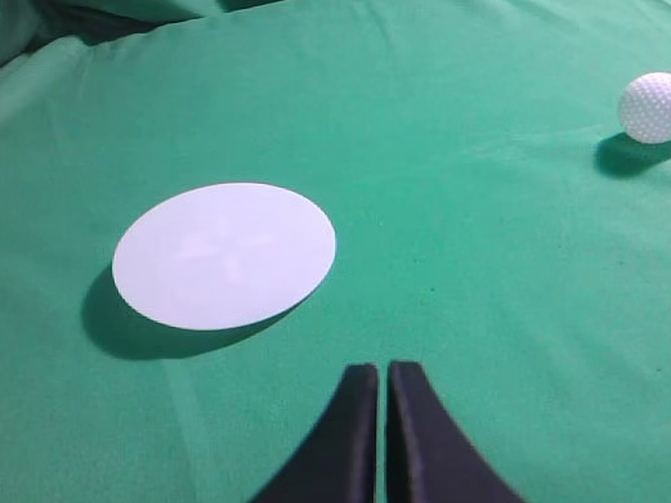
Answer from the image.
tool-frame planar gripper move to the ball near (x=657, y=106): 15.3cm to the right / 1.8cm up
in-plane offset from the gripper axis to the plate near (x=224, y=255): 8.5cm to the left / 5.7cm down
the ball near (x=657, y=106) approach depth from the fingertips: 25.8cm
